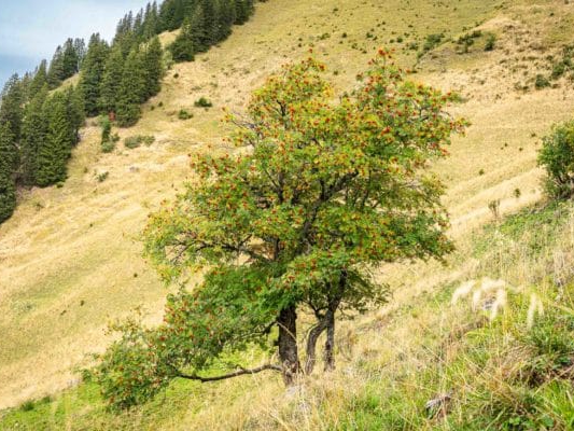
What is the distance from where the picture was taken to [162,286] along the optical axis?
3316 centimetres

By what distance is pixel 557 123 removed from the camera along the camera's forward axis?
38.8 m

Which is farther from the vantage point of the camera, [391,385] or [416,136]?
[416,136]

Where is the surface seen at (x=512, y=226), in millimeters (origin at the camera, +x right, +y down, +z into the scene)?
(9907, 499, 17986)

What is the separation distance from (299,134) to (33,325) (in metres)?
33.4

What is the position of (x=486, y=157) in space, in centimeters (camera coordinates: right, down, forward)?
(1901, -549, 3901)

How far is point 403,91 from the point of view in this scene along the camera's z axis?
9927mm

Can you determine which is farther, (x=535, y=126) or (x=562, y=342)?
(x=535, y=126)

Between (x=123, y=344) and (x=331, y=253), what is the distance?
5.51 metres

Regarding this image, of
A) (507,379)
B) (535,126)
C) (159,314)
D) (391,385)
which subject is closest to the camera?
(507,379)

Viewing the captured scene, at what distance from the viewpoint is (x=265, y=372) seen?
13.9 metres

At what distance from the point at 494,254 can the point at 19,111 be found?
83.4 m

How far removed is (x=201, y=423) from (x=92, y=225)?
157 ft

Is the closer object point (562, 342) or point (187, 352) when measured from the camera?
point (562, 342)

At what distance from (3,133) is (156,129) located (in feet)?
72.7

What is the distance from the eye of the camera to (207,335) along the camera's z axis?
945 centimetres

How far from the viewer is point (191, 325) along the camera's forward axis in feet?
31.6

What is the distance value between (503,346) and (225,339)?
7367 mm

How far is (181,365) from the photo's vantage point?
9.80 m

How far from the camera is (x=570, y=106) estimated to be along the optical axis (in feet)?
141

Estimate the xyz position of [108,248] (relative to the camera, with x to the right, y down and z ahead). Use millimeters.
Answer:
(-18020, 3315, 41608)

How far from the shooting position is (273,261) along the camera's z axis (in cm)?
1110

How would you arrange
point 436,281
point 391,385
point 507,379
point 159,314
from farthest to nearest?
point 159,314, point 436,281, point 391,385, point 507,379
